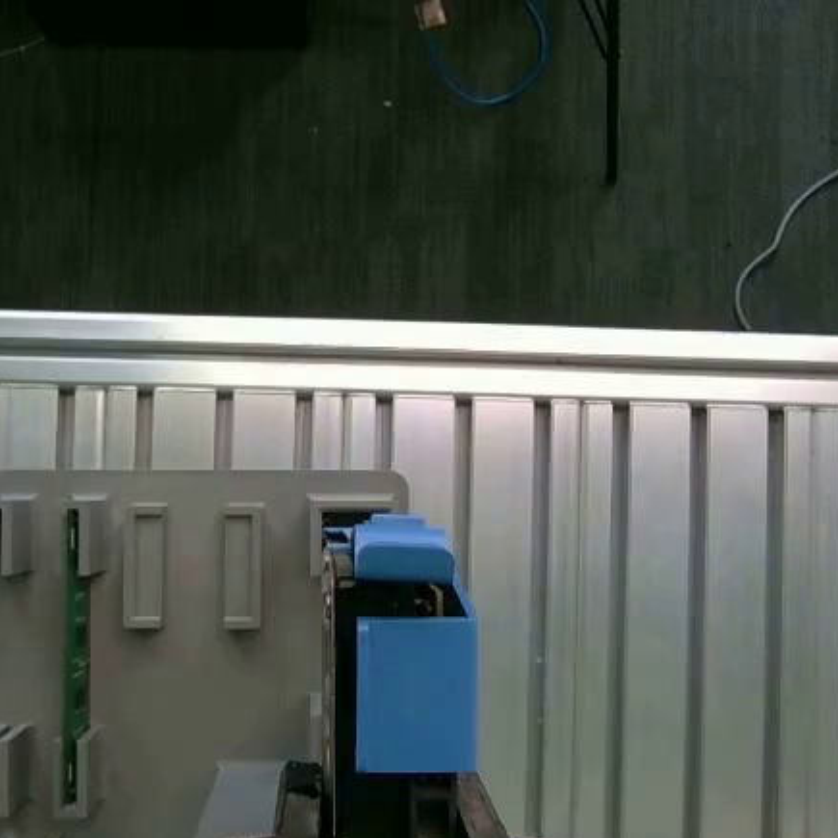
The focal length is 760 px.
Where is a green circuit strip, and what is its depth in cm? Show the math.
Pixel: (74, 586)
Edge pixels: (76, 511), (76, 798)
Span in pixels = 798 - 511 = 287 px
Real span ≈ 13.2 cm
Distance = focal length * real span / span in pixels = 760 * 13.2 / 287 = 35.0 cm
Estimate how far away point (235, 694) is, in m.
0.367
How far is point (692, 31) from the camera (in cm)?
123.2
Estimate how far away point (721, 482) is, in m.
0.382
